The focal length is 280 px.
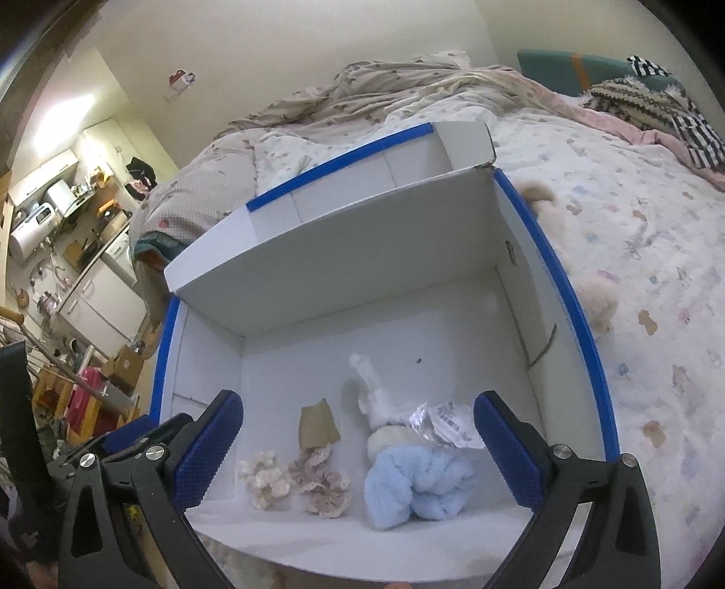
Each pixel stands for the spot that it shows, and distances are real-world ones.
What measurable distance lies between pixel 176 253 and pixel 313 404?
0.472 metres

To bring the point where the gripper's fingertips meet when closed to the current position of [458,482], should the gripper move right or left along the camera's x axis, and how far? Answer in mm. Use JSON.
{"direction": "right", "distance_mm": 66}

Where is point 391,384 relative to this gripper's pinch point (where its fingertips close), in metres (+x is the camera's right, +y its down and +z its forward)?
(0.027, 0.028, 0.118)

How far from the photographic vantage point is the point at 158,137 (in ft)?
3.770

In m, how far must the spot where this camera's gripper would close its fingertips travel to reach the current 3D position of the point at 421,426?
0.091

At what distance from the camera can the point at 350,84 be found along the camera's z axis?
1.004m

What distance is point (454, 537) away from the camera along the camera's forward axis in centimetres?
12.0

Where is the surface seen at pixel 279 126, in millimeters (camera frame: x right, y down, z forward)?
(-418, -973, 1163)

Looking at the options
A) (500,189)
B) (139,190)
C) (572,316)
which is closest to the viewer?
(572,316)

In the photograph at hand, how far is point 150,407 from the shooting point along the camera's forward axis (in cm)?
19.8

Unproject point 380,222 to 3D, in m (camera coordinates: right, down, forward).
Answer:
(0.015, -0.071, 0.207)

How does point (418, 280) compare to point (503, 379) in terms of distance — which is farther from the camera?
point (418, 280)

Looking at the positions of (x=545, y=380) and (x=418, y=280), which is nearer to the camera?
(x=545, y=380)

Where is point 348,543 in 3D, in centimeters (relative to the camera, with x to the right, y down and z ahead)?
(-0.8, 14.6, 13.4)

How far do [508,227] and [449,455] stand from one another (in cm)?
16.4

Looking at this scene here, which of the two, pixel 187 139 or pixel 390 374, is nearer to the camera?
pixel 390 374

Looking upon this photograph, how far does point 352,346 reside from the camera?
283 mm

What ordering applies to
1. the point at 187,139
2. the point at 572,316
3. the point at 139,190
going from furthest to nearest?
the point at 139,190
the point at 187,139
the point at 572,316

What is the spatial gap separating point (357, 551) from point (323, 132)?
4.464 feet

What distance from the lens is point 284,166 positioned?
2.568 feet

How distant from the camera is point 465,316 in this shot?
248mm

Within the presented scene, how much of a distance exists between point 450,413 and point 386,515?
0.089 m

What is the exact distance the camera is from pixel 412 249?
233 mm

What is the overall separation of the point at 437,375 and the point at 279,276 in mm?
170

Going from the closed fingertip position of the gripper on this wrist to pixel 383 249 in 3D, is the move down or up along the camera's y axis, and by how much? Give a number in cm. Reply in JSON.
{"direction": "up", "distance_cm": 9.1}

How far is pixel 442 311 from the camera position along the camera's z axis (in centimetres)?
25.9

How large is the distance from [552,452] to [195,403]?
307 mm
